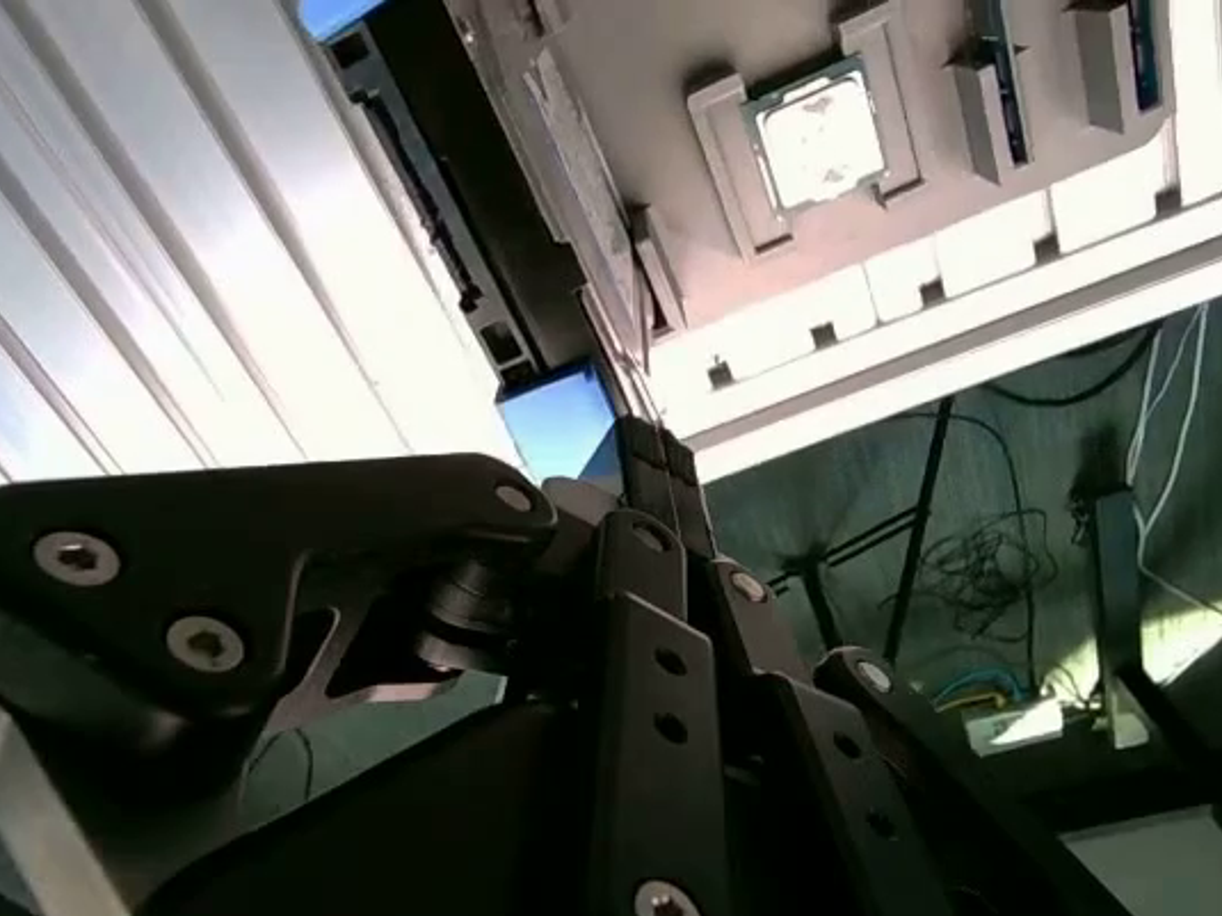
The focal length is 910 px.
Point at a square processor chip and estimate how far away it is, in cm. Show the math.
Location: (818, 149)
Edge pixels: (799, 82), (837, 195)
Size in the image = √((837 − 799)² + (195 − 82)²) = 119 px
Actual size ≈ 3.5 cm
Distance = focal length × actual size / size in the image = 910 × 3.5 / 119 = 26.8 cm
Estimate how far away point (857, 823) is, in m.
0.08
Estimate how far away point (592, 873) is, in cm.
6.6
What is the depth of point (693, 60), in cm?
27.7
